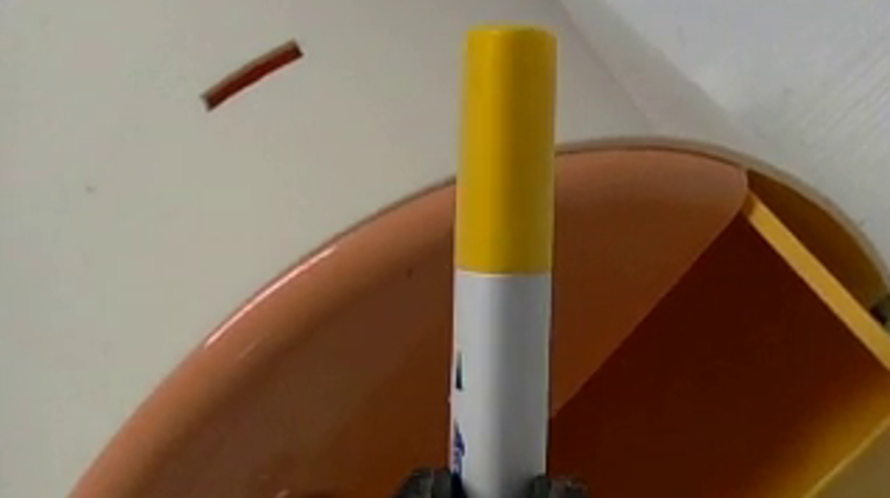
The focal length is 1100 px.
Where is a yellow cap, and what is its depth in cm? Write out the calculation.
Position in the image: (510, 60)
Edges: (503, 273), (507, 27)
Size in the image = sqrt((507 - 503)^2 + (273 - 27)^2) = 246 px
Physical size: about 3.0 cm
Distance = focal length * physical size / size in the image = 1100 * 3.0 / 246 = 13.4 cm
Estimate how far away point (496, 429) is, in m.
0.143
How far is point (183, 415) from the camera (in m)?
0.197
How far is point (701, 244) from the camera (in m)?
0.225
